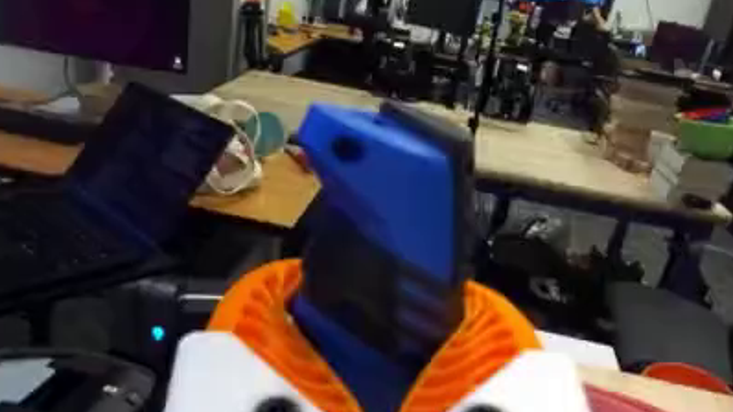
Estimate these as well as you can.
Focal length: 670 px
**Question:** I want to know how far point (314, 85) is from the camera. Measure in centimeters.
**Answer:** around 260.0 cm

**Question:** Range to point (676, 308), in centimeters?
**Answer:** around 167.0 cm

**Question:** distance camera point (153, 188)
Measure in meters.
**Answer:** around 0.938 m

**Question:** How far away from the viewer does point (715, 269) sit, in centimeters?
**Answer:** around 306.4 cm

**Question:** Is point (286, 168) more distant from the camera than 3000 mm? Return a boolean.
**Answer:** false

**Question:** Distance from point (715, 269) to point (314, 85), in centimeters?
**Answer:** around 199.9 cm

